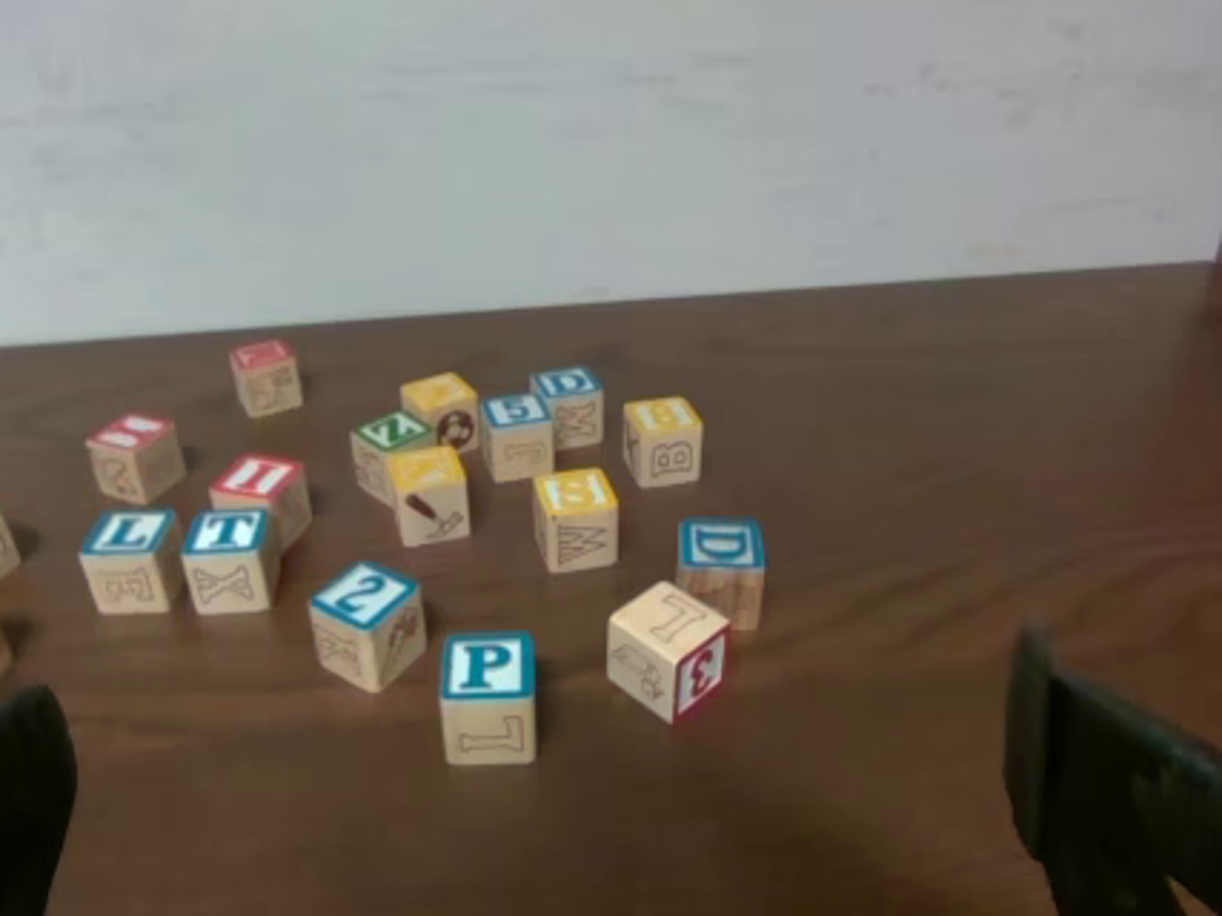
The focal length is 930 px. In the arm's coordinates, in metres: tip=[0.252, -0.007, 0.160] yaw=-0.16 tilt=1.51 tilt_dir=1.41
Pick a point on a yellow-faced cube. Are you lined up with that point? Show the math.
Yellow-faced cube: pixel (576, 496)
Going straight down, the gripper lands: below the image
Offset right in the image ≈ 0.010 m
Offset up in the image ≈ 0.256 m
Image right, in the arm's axes = (cos(yaw), sin(yaw)) = (cos(-0.16), sin(-0.16)) = (0.987, -0.159)
Image up, in the arm's axes = (-sin(yaw), cos(yaw)) = (0.159, 0.987)
Move = offset right × image right + offset up × image up = 0.010 × (0.987, -0.159) + 0.256 × (0.159, 0.987) = (0.051, 0.251) m
New position = tip + move = (0.252, -0.007) + (0.051, 0.251) = (0.303, 0.244) m
Length of the move = √(0.051² + 0.251²) = 0.256 m
Lined up (within 0.02 m)? 0.256 ≥ 0.02, so no
